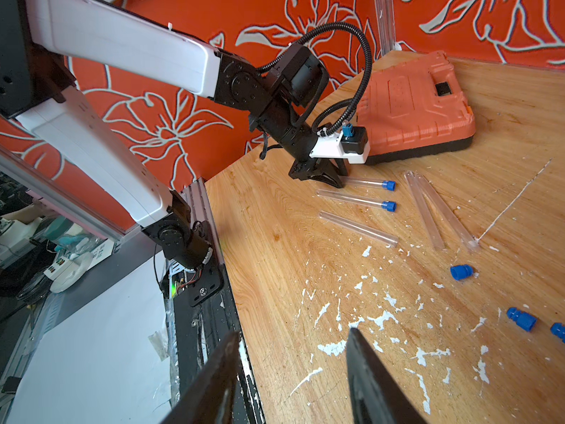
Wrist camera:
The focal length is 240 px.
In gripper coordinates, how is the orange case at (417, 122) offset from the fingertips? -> right: 21.8 centimeters, up: 2.4 centimeters, forward: 38.2 centimeters
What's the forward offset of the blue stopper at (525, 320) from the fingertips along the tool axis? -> 10.9 centimeters
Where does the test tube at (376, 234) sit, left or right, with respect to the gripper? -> right
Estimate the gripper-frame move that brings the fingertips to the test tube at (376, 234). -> right: 13.0 centimeters, down: 11.7 centimeters, forward: 25.7 centimeters
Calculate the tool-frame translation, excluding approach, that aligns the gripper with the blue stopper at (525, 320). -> right: 23.7 centimeters, down: 11.8 centimeters
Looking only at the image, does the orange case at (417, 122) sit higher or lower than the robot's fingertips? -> higher
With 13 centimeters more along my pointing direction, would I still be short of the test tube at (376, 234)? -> yes
